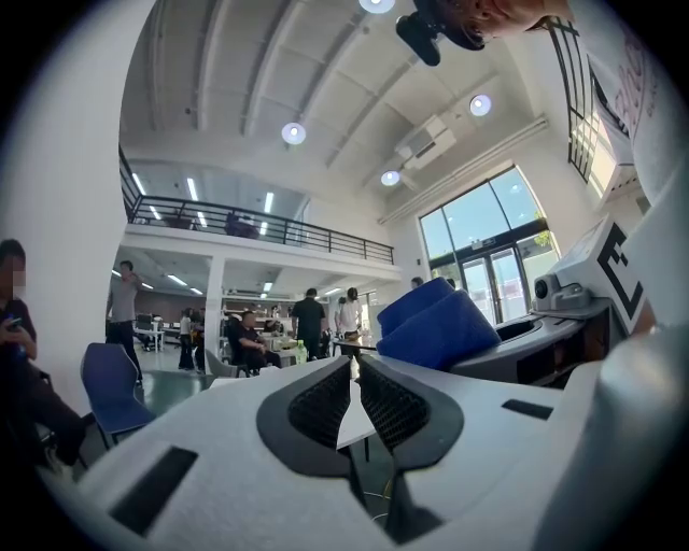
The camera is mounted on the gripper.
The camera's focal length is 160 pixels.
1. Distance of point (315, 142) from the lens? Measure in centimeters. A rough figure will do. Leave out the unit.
424
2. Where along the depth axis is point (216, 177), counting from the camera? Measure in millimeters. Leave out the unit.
4047
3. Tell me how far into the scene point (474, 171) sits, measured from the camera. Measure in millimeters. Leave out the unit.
3595
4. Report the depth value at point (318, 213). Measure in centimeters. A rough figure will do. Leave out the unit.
484
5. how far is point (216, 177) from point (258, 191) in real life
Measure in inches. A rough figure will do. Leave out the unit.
61
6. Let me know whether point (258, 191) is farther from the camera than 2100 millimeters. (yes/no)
yes
